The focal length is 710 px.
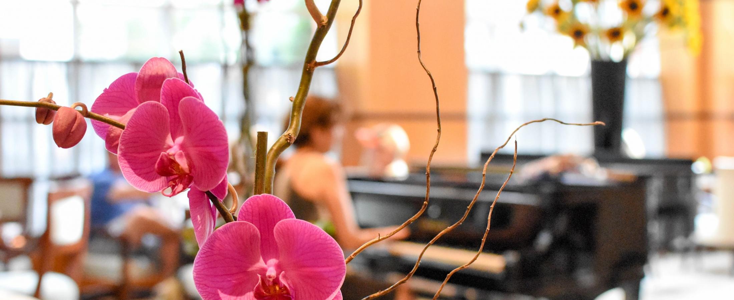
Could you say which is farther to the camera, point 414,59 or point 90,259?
point 414,59

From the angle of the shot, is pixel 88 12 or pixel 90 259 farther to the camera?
pixel 88 12

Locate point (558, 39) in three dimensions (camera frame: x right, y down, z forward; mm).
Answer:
(2750, -1591, 10141)

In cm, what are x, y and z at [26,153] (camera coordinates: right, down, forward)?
(-351, 4, 728)

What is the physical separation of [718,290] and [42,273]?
16.8ft

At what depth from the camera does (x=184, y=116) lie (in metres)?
0.34

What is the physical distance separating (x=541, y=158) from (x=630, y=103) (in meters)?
6.11

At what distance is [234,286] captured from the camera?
35 centimetres

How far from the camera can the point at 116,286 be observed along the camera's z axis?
405cm

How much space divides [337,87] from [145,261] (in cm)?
431

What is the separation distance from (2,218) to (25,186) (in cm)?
21

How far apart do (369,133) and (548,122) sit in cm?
536

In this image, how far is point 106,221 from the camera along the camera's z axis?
16.3 ft

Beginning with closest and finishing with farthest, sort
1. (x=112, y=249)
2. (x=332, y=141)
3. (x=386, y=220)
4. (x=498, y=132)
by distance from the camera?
(x=332, y=141)
(x=386, y=220)
(x=112, y=249)
(x=498, y=132)

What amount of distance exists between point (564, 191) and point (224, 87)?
2432 millimetres

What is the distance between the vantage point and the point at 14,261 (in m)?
6.56

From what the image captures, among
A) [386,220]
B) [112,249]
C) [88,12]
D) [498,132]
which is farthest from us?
[498,132]

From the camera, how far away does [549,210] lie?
3088 millimetres

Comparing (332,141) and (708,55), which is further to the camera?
(708,55)

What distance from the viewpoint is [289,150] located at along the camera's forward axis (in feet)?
16.6

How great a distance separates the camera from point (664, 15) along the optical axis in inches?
150

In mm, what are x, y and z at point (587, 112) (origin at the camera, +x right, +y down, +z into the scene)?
(3200, -546, 10281)

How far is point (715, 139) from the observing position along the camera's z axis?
10711 mm
